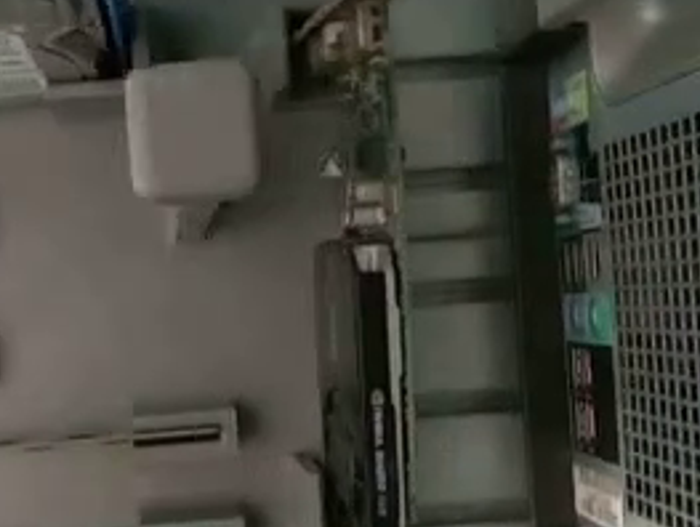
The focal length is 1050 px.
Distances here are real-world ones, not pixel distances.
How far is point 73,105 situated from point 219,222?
0.06 m

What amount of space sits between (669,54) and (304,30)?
0.328ft

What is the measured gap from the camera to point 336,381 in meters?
0.30

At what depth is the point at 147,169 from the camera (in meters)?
0.21

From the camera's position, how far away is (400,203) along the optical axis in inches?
11.06

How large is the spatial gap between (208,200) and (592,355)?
15.8 centimetres

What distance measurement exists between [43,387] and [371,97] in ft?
0.46

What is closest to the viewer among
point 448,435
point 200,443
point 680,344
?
point 680,344

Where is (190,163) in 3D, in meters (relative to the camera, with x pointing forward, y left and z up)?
(0.215, 0.033, 0.021)

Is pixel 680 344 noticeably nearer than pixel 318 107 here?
Yes

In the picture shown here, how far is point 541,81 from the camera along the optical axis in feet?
1.17

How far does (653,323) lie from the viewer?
292 mm

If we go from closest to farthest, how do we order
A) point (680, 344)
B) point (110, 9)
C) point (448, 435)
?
point (110, 9), point (680, 344), point (448, 435)

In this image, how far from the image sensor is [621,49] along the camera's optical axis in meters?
0.30

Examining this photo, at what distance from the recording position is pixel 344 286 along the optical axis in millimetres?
288

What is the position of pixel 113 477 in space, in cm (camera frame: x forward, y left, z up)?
(33.1, 7.7, -7.0)

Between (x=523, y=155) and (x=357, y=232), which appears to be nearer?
(x=357, y=232)

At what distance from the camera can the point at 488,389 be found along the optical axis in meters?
0.36

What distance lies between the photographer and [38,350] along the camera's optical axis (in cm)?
33.0

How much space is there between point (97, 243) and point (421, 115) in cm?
11.5

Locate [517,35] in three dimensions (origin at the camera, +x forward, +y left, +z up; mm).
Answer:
(349, -52, 72)

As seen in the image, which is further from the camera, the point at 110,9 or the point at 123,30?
the point at 123,30

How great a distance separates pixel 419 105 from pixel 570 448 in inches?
4.84
